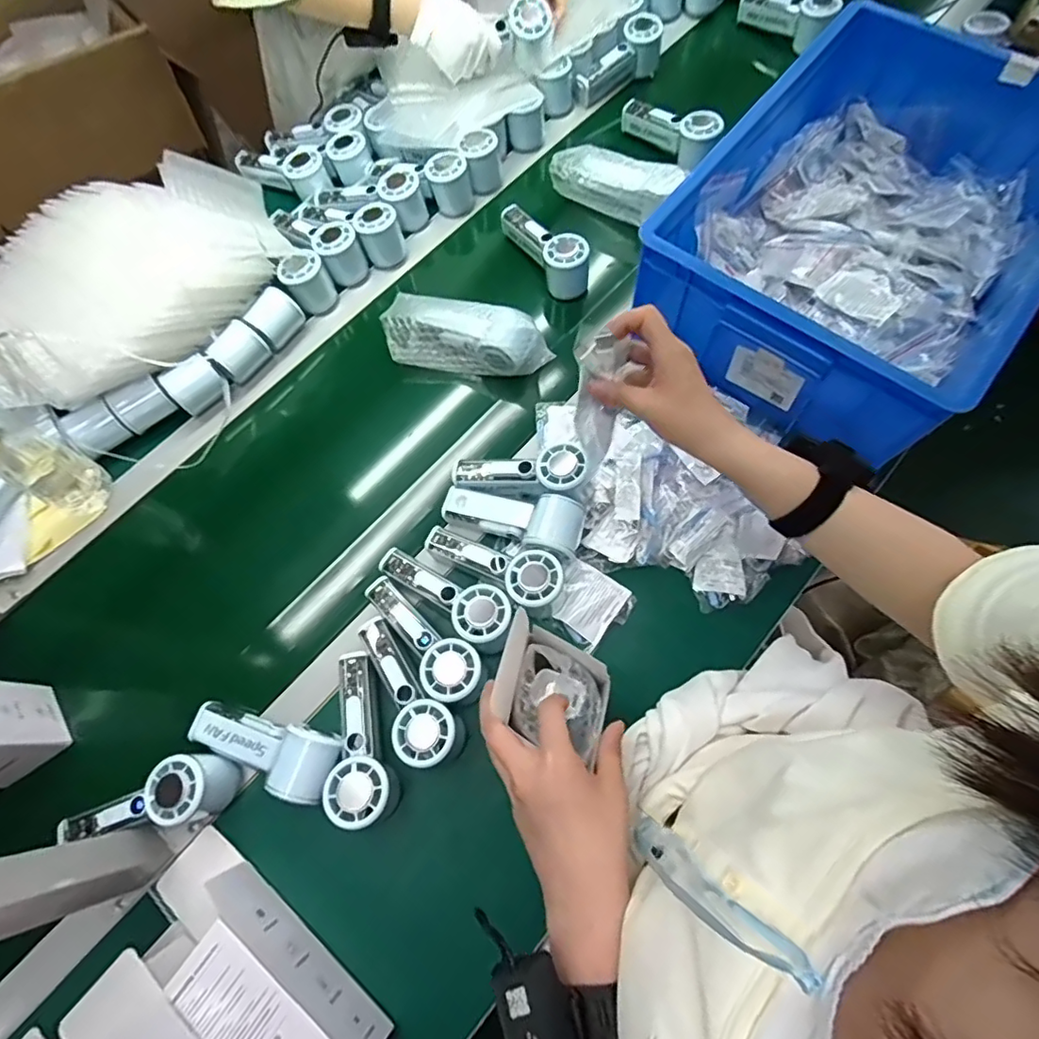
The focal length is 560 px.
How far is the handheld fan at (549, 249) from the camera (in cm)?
75.0
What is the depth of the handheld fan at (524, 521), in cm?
61.3
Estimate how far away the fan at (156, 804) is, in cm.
52.4
